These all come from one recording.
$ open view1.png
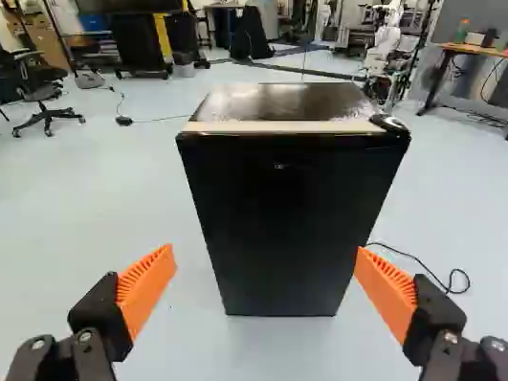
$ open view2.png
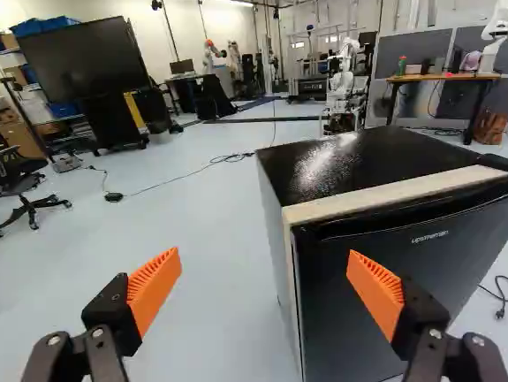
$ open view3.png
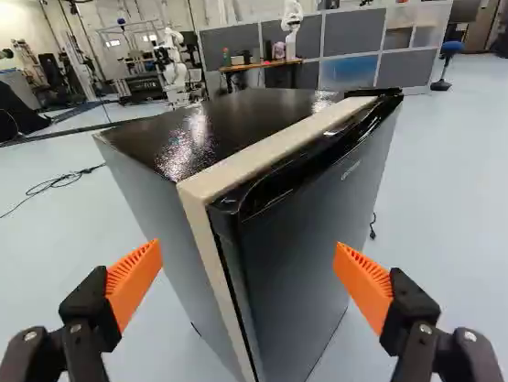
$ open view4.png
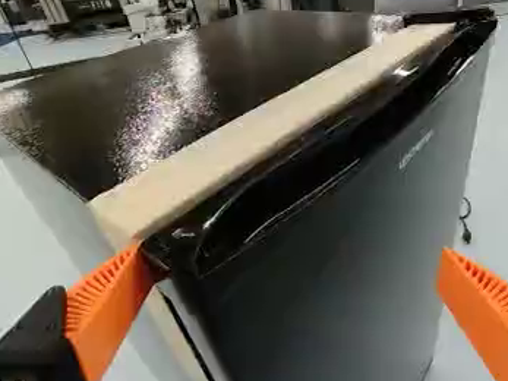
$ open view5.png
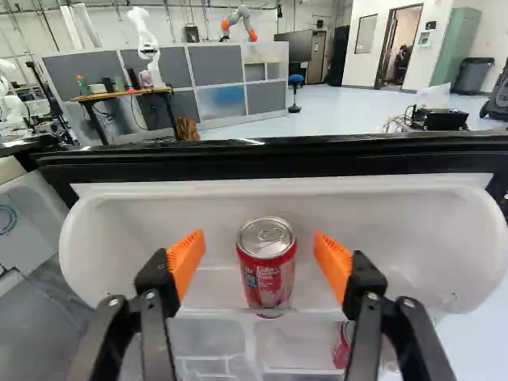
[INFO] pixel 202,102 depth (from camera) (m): 3.2
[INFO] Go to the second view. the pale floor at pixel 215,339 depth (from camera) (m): 0.9
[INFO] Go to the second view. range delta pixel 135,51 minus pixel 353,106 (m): 0.5
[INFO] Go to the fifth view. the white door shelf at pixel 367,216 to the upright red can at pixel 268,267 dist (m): 0.1
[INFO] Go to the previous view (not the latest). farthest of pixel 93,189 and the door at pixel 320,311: door at pixel 320,311
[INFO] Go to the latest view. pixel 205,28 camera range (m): 7.0
